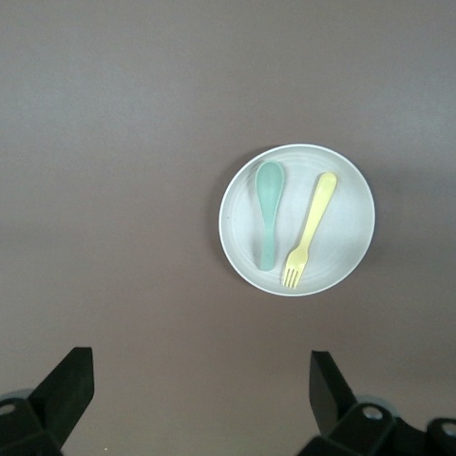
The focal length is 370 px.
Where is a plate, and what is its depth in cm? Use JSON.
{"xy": [346, 230], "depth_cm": 49.2}
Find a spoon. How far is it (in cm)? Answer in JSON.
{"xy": [270, 175], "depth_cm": 45.9}
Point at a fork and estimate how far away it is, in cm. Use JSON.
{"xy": [327, 182], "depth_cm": 47.1}
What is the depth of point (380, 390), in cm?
55.3
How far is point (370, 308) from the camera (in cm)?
52.3
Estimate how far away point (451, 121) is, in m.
0.461
